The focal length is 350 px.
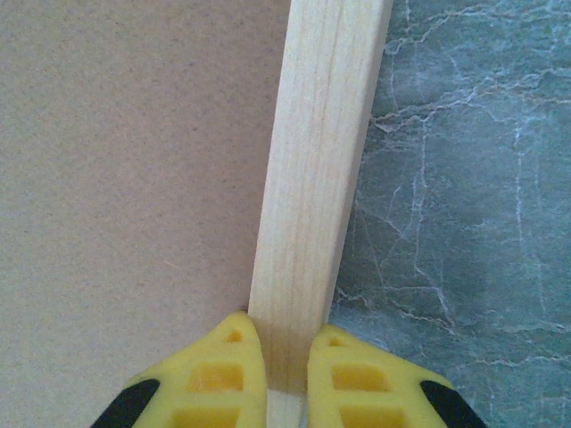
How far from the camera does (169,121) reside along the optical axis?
0.11m

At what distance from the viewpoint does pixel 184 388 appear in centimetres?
6.3

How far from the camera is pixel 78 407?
15.3 cm

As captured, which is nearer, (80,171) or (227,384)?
(227,384)

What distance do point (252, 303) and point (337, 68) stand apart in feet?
0.19

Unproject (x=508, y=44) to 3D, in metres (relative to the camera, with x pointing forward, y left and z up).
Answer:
(0.081, -0.052, 0.039)

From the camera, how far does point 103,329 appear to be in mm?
139

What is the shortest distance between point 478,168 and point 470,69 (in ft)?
0.08

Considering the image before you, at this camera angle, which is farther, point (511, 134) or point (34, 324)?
point (34, 324)

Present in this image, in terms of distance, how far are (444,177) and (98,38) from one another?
4.53 inches

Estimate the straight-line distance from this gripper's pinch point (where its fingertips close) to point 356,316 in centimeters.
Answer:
2.4

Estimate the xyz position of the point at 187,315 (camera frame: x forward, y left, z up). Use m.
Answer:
(0.125, 0.036, -0.037)

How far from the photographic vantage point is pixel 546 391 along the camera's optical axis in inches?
3.75

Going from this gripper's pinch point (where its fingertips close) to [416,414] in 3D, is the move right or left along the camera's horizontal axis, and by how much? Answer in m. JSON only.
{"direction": "right", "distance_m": 0.020}

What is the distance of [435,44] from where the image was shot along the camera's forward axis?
0.09m

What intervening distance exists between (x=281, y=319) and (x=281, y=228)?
2.3 cm

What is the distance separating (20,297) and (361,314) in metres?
0.14

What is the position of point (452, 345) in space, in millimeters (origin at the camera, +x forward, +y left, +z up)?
(100, -47, -39)

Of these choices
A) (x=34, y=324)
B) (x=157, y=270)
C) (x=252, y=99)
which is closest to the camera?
(x=252, y=99)

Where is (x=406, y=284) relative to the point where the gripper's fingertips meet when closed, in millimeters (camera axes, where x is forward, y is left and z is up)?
(7, -33, 14)

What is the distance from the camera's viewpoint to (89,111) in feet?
0.39

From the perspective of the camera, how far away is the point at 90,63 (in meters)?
0.12

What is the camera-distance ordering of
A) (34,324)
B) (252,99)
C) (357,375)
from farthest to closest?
1. (34,324)
2. (252,99)
3. (357,375)

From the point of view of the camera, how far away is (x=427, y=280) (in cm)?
9.8

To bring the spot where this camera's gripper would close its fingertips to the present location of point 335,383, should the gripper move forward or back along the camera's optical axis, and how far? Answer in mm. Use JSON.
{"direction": "back", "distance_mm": 25}

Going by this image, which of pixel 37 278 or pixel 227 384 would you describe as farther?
pixel 37 278

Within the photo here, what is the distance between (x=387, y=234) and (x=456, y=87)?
1.64 inches
